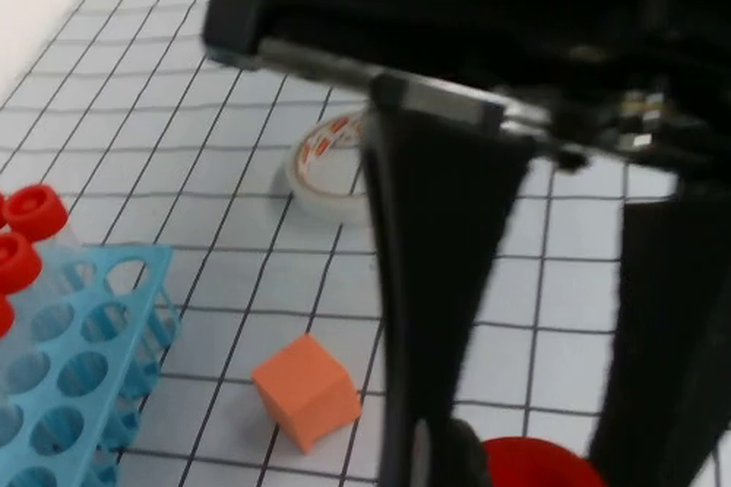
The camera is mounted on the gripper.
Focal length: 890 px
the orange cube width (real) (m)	0.043
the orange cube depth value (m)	0.410
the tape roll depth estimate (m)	0.538
